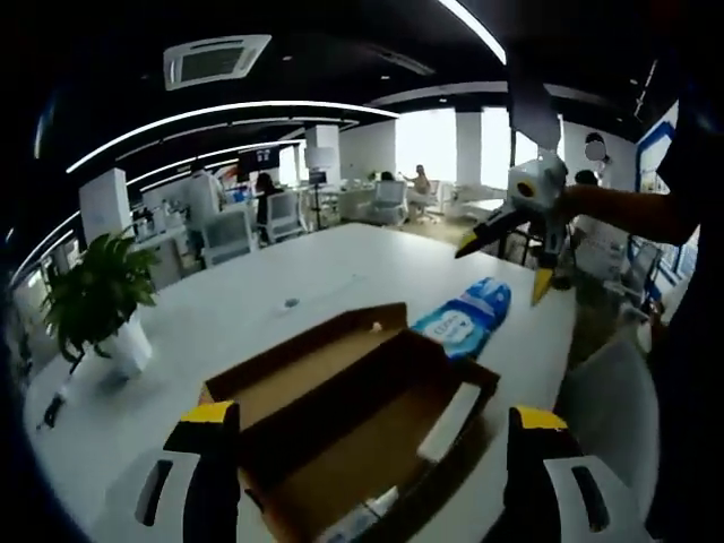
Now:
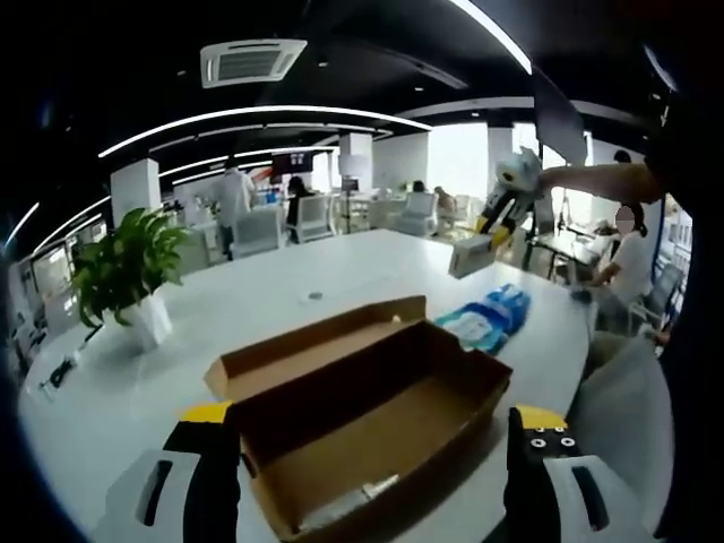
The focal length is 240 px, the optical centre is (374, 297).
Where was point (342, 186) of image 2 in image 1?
[309, 179]
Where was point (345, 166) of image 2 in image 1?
[312, 159]
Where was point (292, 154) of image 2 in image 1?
[258, 150]
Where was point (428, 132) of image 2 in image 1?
[395, 120]
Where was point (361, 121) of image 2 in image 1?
[327, 112]
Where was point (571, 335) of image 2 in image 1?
[554, 325]
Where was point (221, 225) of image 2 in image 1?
[191, 230]
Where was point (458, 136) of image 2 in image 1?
[426, 122]
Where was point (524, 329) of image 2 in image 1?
[506, 323]
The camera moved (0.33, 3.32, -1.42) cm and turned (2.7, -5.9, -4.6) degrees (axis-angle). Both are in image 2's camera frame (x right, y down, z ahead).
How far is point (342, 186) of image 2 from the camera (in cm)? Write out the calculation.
Same point in image 1: (309, 179)
Lens distortion: too large to triangulate
Depth: about 340.7 cm
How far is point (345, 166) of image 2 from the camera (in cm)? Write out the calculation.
Same point in image 1: (312, 159)
Lens distortion: too large to triangulate
Depth: about 328.1 cm
